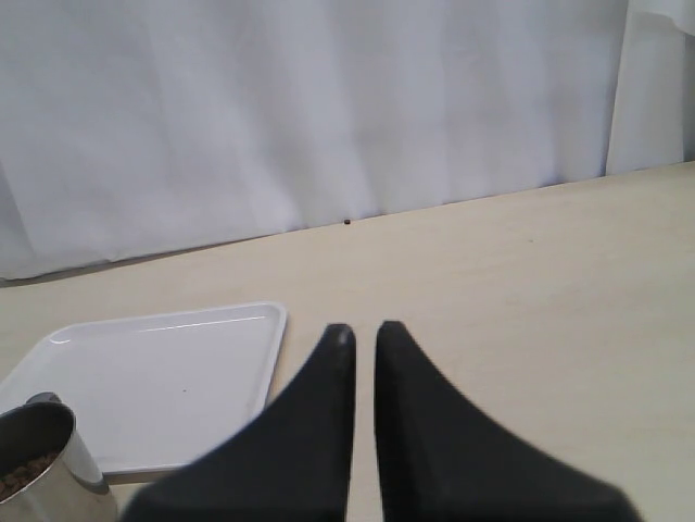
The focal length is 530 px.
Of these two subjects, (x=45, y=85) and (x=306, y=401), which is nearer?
(x=306, y=401)

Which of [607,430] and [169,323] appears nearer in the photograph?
[607,430]

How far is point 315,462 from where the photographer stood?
6.3cm

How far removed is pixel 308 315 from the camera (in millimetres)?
524

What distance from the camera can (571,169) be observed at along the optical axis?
683mm

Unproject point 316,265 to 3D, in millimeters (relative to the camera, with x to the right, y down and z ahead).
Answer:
(-34, 31, 609)

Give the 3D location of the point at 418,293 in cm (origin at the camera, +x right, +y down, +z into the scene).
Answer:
(7.1, 5.3, 52.6)

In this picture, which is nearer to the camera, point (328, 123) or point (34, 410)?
point (34, 410)

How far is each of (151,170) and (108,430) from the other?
0.32m

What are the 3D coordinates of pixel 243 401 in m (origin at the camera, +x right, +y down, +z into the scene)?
(-0.082, 0.131, 0.431)

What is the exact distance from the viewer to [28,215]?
2.165ft

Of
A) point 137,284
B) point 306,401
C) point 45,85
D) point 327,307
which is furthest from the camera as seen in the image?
point 137,284

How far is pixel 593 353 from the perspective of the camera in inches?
16.29

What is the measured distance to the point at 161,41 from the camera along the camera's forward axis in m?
0.57

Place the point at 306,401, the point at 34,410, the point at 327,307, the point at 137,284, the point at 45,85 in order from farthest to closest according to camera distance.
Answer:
1. the point at 137,284
2. the point at 45,85
3. the point at 327,307
4. the point at 34,410
5. the point at 306,401

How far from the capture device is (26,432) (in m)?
0.35

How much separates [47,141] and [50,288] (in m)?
0.18

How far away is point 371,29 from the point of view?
58.1cm

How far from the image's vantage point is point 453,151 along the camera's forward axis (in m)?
0.66

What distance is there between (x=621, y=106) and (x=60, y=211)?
2.261 ft

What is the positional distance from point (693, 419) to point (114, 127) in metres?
0.61

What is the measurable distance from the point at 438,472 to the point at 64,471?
1.049ft

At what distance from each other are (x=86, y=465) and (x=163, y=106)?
401 millimetres
